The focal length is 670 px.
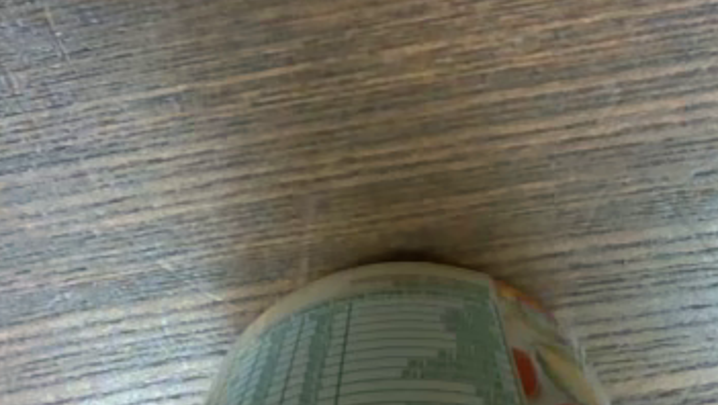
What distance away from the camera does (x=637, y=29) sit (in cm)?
9.2

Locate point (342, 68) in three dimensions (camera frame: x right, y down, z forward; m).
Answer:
(-0.002, -0.019, 0.097)

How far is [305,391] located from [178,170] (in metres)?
0.04

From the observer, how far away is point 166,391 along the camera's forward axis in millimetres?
118

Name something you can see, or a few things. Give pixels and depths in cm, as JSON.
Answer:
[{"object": "green-lidded jar", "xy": [383, 399], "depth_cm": 7.2}]

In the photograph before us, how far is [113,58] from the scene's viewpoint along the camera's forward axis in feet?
0.32

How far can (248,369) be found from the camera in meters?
0.09

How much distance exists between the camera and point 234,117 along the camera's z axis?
10.0 cm

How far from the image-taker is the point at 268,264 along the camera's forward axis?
0.11 m

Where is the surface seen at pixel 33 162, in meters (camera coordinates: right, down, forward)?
(-0.049, -0.006, 0.105)

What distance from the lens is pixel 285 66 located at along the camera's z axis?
97 mm

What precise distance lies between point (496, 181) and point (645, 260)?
29 mm

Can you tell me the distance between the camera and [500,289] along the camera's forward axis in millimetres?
100

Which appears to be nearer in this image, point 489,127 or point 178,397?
point 489,127

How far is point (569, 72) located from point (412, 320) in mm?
42

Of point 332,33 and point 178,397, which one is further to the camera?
point 178,397

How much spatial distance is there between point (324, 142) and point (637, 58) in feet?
0.15
